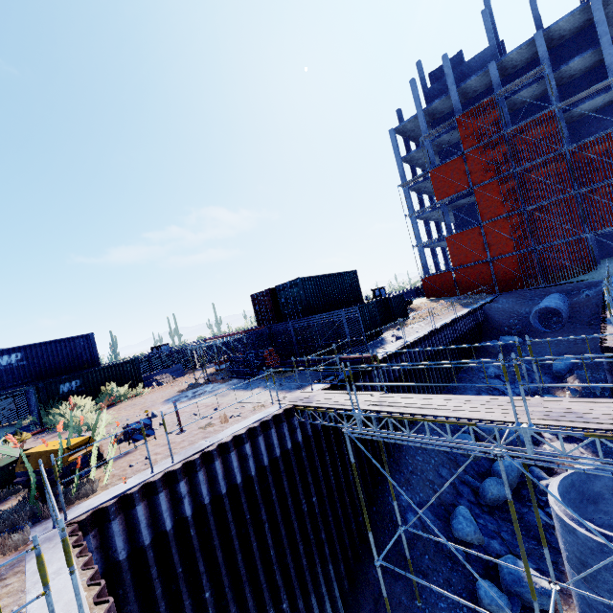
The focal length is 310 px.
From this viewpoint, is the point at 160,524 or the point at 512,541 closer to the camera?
the point at 160,524

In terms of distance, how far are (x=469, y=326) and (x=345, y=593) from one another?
19393mm

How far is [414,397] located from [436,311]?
834 inches

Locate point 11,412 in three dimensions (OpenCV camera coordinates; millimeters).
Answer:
(-20426, 7316, 21188)

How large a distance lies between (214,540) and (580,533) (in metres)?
9.13

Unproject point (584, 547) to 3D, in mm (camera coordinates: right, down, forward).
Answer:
(6738, 5833, 7422)

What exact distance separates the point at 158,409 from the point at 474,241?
113 ft

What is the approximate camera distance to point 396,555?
1156cm

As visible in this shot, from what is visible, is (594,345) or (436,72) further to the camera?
(436,72)

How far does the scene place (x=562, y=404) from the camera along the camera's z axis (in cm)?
625

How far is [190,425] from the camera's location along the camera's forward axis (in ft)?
36.6

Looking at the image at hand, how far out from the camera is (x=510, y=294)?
1193 inches

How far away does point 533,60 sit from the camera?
32875mm

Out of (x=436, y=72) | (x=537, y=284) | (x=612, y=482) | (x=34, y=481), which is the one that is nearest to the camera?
(x=34, y=481)

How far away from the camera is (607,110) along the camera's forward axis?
29781mm

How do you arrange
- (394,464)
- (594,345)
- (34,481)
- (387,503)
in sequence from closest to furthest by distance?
(34,481)
(387,503)
(394,464)
(594,345)

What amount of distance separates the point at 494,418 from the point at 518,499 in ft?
33.1

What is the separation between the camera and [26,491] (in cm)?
853

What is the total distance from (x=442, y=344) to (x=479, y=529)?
10.5 metres

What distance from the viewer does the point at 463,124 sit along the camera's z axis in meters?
34.8

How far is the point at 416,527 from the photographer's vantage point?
1191cm

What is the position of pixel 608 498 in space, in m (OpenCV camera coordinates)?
(9.02, 5.73, 9.15)

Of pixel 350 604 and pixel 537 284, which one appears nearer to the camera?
pixel 350 604
